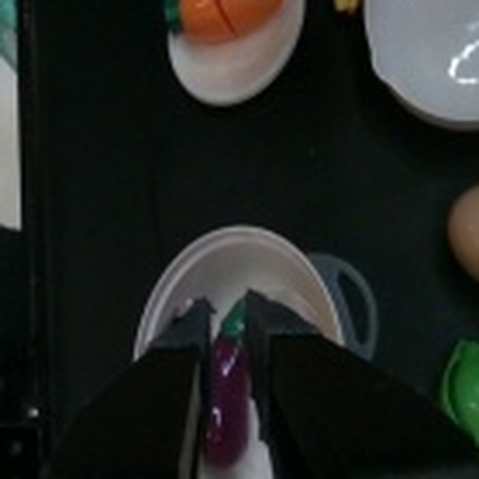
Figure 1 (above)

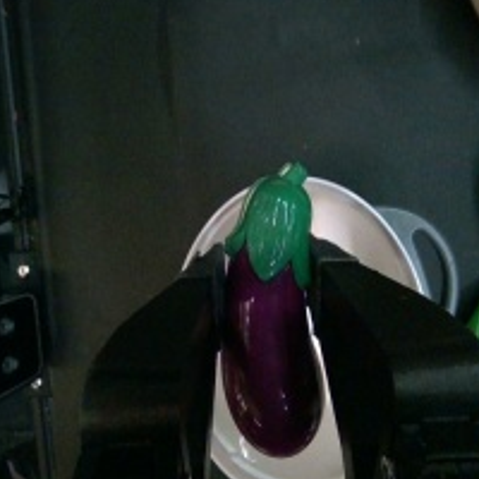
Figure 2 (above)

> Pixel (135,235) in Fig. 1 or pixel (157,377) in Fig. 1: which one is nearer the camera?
Pixel (157,377) in Fig. 1
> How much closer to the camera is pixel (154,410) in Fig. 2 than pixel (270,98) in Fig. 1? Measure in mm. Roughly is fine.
331 millimetres
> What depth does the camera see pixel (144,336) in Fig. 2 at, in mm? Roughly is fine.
About 84 millimetres
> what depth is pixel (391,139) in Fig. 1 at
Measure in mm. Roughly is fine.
About 360 millimetres
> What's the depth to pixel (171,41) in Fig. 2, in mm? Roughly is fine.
About 217 millimetres
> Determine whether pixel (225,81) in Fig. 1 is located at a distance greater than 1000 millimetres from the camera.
No
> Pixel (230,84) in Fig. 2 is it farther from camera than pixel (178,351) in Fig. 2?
Yes
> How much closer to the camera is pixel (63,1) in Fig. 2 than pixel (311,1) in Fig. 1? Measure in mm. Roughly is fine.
185 millimetres
